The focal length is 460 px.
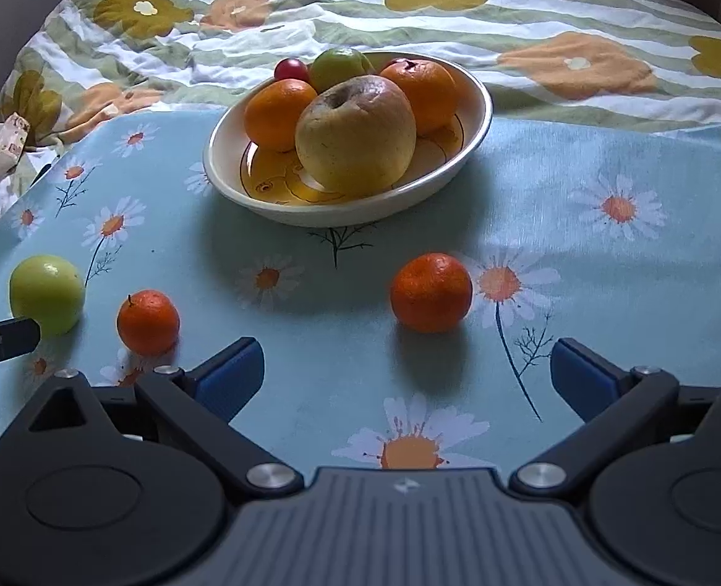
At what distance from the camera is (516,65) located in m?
0.704

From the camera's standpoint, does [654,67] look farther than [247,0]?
No

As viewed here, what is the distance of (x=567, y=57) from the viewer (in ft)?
2.290

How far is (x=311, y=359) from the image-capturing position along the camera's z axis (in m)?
0.230

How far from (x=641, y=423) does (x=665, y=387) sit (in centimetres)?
1.4

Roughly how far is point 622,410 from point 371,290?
0.602 ft

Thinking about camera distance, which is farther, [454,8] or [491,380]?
[454,8]

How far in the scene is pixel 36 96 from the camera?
2.882ft

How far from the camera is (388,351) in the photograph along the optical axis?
0.741ft

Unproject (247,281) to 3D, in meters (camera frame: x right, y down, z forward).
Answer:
(-0.067, -0.006, 0.269)

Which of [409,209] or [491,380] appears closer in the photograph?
[491,380]

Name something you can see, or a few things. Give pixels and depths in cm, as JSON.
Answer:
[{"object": "big yellow apple", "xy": [357, 142], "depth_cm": 23.9}, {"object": "small green fruit", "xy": [339, 65], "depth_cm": 31.7}, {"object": "mandarin", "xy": [431, 292], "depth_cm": 20.8}, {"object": "cream bowl", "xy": [447, 177], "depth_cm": 25.0}]

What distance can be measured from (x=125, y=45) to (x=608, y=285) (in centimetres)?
129.5

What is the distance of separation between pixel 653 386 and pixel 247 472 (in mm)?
76

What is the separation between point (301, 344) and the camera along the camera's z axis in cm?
23.7

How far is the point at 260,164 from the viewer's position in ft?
1.067

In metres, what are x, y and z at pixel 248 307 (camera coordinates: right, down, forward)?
(-0.064, 0.009, 0.257)

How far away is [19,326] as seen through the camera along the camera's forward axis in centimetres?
19.0
